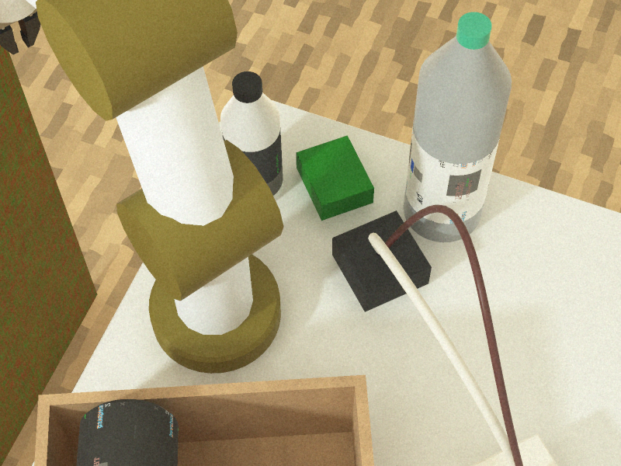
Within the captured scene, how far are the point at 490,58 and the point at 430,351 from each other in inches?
12.78

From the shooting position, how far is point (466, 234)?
934 mm

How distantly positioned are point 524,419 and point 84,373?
45.4 centimetres

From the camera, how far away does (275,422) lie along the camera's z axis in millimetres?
1109

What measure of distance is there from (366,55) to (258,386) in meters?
1.481

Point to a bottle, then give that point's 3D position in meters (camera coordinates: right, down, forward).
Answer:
(254, 128), at (-0.057, -0.106, 1.162)

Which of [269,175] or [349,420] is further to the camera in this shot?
[269,175]

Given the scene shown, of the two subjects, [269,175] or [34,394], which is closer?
[269,175]

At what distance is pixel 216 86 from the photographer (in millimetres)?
2383

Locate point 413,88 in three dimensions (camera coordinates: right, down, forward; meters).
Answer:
(0.215, -0.302, 2.378)

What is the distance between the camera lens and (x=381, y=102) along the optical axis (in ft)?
7.739

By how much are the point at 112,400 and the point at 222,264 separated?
162 millimetres

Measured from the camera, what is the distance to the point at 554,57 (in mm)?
2416

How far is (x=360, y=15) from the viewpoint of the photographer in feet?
8.134

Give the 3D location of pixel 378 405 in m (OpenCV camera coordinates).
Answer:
(0.069, 0.176, 1.162)

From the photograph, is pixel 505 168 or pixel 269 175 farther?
pixel 505 168

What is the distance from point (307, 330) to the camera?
47.47 inches

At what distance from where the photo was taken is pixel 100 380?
1179 millimetres
